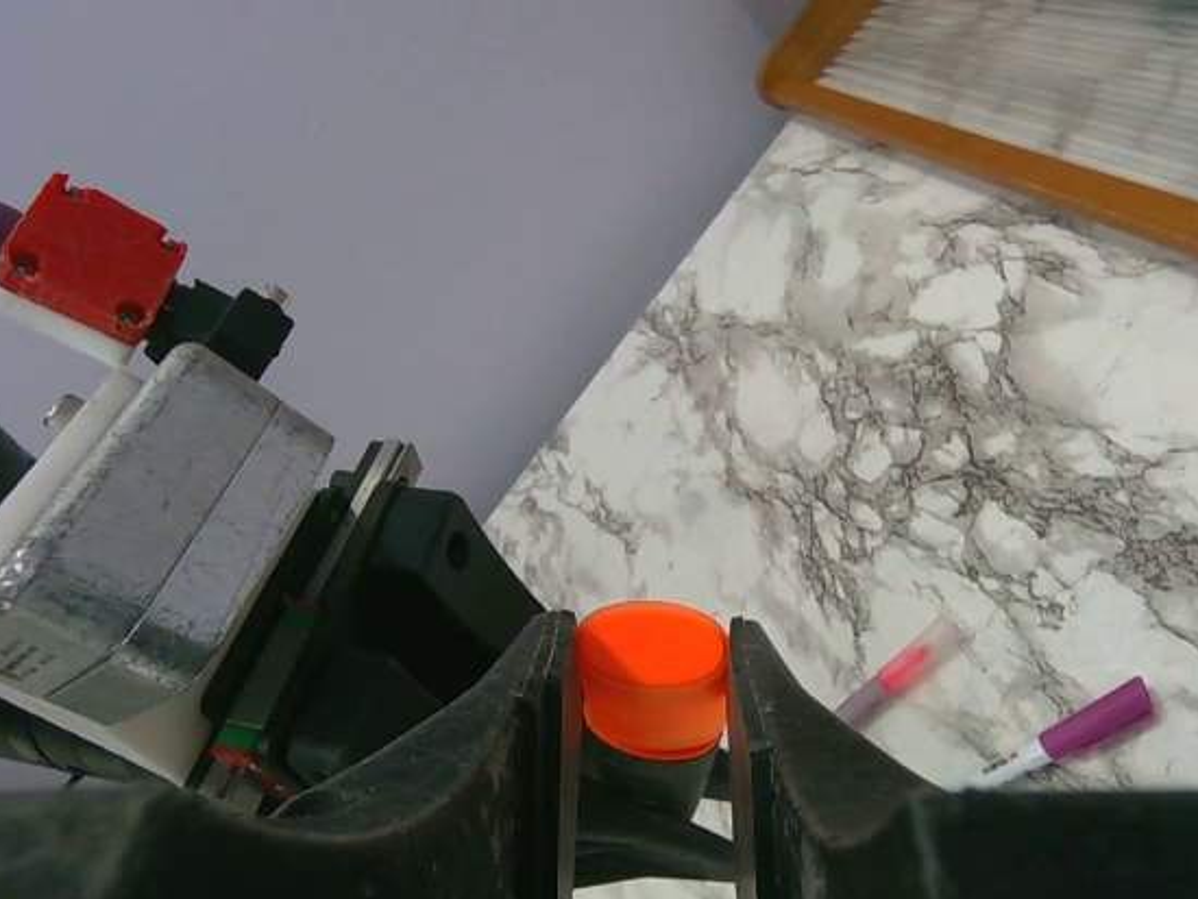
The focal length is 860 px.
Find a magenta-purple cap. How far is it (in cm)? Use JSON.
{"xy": [1127, 706], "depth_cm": 29.5}
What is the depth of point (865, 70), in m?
0.589
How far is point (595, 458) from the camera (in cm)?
62.1
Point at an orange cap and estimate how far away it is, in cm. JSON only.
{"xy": [652, 658], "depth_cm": 13.7}
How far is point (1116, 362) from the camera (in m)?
0.365
